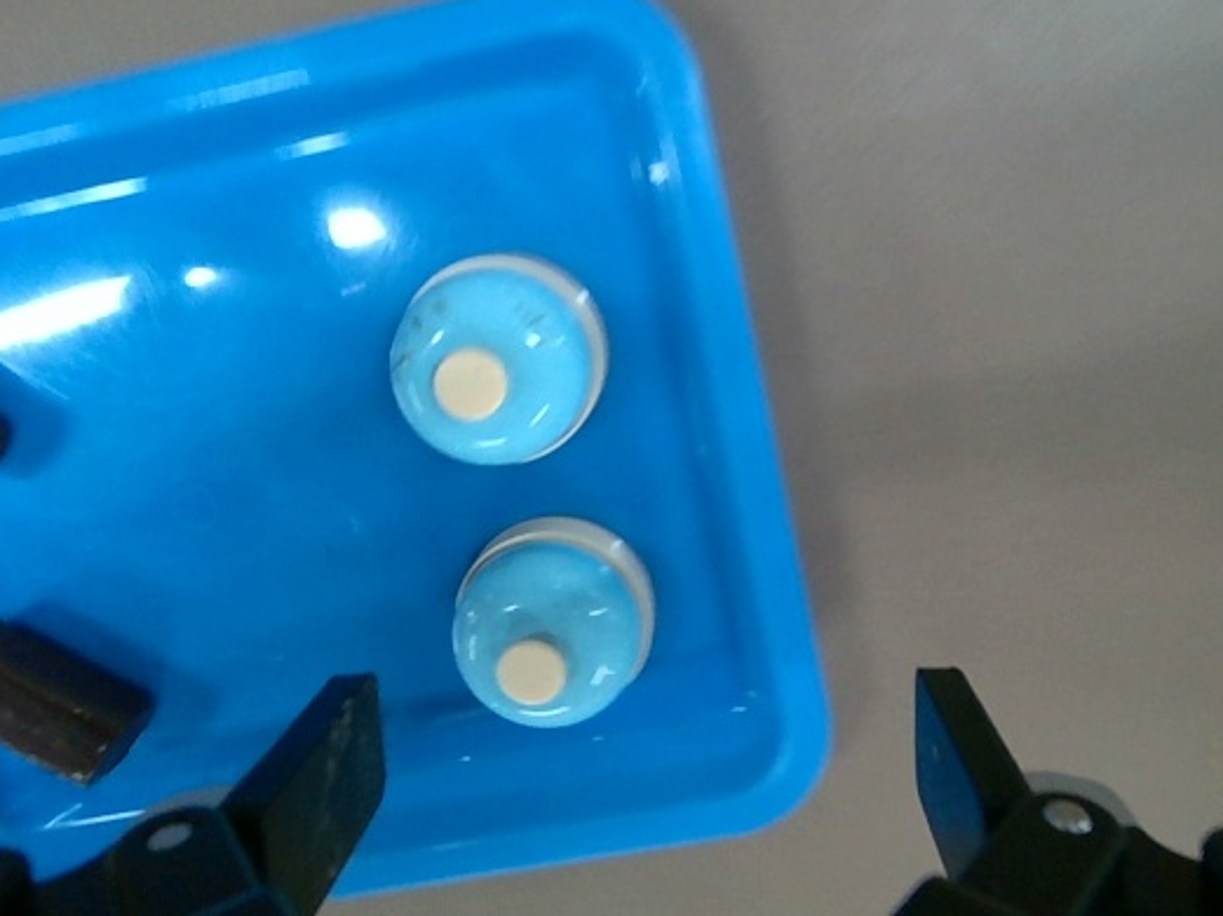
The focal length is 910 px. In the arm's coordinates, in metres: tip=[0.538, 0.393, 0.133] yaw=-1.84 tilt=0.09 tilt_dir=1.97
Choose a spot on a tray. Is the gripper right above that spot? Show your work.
Tray: at (193, 245)
Going straight down, the gripper lands at: (698, 472)
Offset right in the image ≈ -0.159 m
Offset up in the image ≈ 0.075 m
Image right, in the arm's axes = (cos(yaw), sin(yaw)) = (cos(-1.84), sin(-1.84)) = (-0.266, -0.964)
Image up, in the arm's axes = (-sin(yaw), cos(yaw)) = (0.964, -0.266)
Move = offset right * image right + offset up * image up = -0.159 * (-0.266, -0.964) + 0.075 * (0.964, -0.266) = (0.115, 0.133) m
Goal = tip + move = (0.538, 0.393) + (0.115, 0.133) = (0.653, 0.526) m
Length of the move = sqrt(0.115^2 + 0.133^2) = 0.176 m
Lined up (within 0.02 m)? 0.176 >= 0.02, so no
